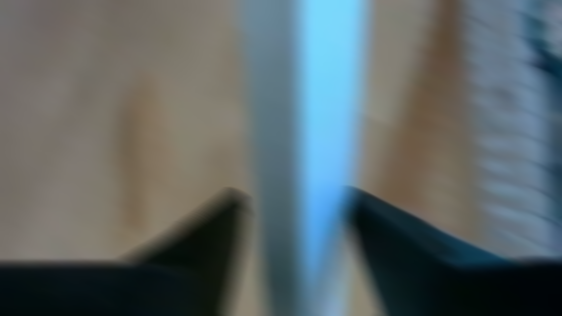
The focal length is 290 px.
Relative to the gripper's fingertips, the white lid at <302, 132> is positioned 0.5 cm to the left, 3.5 cm up and 2.2 cm back.
